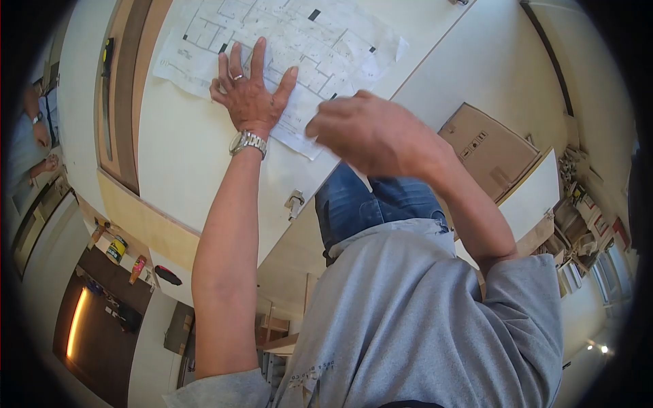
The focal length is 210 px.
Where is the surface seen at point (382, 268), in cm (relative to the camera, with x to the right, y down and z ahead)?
(8.3, 9.9, 29.4)

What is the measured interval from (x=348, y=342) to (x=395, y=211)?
1.215 feet

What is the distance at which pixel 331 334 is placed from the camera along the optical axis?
0.206 m

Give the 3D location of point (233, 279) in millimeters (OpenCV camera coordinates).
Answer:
(-109, 90, 214)

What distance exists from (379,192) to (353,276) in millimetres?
353

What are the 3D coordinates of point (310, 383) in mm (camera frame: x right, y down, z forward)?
(-17, 178, 146)

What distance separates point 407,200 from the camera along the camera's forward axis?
1.734ft

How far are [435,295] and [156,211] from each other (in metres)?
0.773

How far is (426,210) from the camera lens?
19.22 inches

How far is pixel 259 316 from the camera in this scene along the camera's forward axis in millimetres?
3739

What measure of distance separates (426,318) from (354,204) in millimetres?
399

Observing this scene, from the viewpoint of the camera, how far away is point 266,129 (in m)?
0.335

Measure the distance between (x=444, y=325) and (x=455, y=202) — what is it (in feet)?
0.470

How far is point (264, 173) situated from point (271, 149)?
2.38 inches

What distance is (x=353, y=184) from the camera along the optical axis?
2.164 feet

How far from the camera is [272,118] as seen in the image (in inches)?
13.01

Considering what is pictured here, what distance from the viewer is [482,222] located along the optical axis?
22.0cm

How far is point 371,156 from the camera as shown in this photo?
20.0 centimetres
